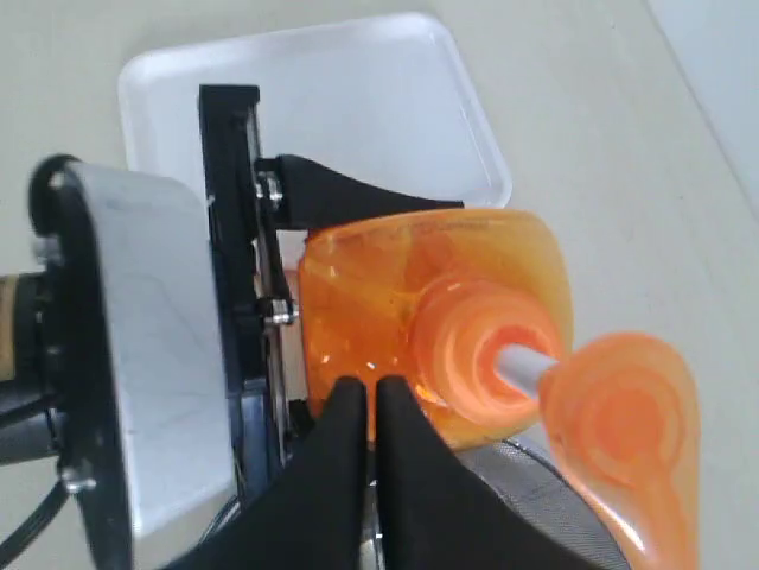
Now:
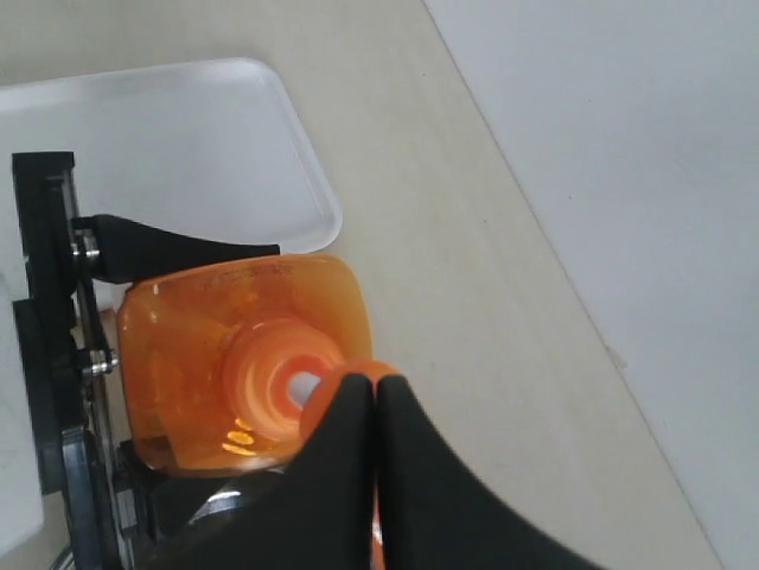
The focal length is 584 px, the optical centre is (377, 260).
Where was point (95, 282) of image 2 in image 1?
[275, 229]
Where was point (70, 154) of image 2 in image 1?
[255, 89]
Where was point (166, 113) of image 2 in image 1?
[334, 71]
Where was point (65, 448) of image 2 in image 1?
[244, 400]
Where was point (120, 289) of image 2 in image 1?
[301, 237]
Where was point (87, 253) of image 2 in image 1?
[270, 196]
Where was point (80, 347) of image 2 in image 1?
[259, 295]
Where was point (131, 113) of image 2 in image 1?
[301, 71]
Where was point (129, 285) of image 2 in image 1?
[309, 234]
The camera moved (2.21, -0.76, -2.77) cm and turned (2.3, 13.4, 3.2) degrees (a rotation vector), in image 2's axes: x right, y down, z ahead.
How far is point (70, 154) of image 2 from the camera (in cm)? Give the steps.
Match in image 1: (255, 89)
Lens distortion: small
Without the rotation = (255, 89) rotated by (-2.3, -13.4, -3.2) degrees = (95, 113)
Disparity in y = 113 - 154 = -41 px
Pixels from centre = 113 - 260 = -147 px
Depth = (focal length * move down - pixels from centre * move ahead) / disparity = (584 * (-0.76) - (-147) * (-2.77)) / (-41) = (-443.84 - 407.19) / (-41) = -851.03 / (-41) = 20.8 cm
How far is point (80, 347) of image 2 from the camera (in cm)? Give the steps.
Match in image 1: (259, 295)
Lens distortion: small
Without the rotation = (259, 295) rotated by (-2.3, -13.4, -3.2) degrees = (109, 334)
Disparity in x = 109 - 80 = 29 px
Pixels from centre = 109 - 377 = -268 px
Depth = (focal length * move right - pixels from centre * move ahead) / disparity = (584 * 2.21 - (-268) * (-2.77)) / 29 = (1290.64 - 742.36) / 29 = 548.28 / 29 = 18.9 cm
